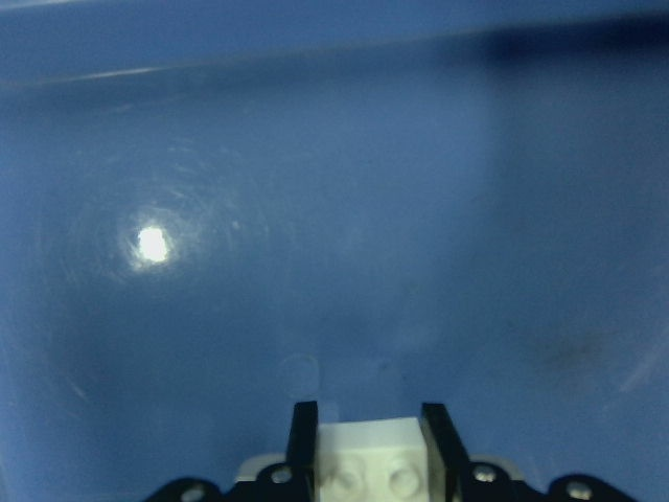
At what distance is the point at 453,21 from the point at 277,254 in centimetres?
9.2

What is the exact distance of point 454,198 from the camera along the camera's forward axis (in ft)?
0.538

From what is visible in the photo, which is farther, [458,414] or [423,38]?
[458,414]

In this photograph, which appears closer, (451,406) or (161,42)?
(161,42)

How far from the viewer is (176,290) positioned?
0.168 m

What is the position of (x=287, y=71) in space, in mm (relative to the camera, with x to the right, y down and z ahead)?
(-16, -58, 156)

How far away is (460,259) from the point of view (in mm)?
168

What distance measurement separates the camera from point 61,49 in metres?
0.142

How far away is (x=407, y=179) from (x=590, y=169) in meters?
0.062

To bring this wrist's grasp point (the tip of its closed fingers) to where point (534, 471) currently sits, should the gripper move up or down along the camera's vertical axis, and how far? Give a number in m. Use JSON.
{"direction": "down", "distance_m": 0.024}

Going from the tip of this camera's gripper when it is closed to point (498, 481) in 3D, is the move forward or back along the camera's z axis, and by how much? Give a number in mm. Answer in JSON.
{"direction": "back", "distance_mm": 44}

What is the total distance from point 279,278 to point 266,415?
2.02 inches

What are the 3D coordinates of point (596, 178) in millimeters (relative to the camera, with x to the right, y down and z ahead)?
(87, -25, 163)

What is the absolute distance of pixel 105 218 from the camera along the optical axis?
16.4cm

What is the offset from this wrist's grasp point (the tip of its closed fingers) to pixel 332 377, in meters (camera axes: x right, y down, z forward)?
(-0.014, -0.013, 0.014)

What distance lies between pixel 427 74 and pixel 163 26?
8.1 centimetres

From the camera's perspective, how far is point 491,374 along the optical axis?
0.573ft

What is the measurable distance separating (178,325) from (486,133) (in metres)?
0.124

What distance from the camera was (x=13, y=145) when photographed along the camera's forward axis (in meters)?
0.159

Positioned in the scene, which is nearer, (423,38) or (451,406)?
(423,38)

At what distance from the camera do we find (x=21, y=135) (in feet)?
0.521

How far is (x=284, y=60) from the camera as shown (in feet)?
0.508

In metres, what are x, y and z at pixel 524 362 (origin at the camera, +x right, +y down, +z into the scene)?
(0.067, 0.039, 0.174)

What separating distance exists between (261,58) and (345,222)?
59 mm

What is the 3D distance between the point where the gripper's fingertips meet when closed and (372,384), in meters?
0.018
